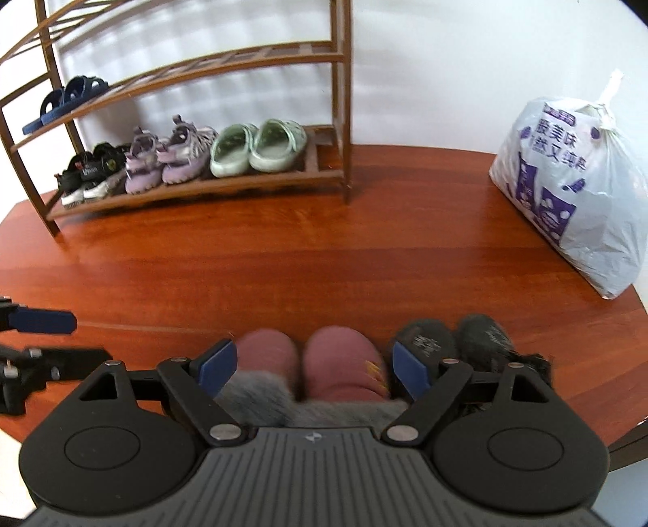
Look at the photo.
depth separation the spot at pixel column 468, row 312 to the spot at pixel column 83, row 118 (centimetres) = 18.7
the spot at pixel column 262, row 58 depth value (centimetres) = 32.2
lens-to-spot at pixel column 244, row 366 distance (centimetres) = 26.0
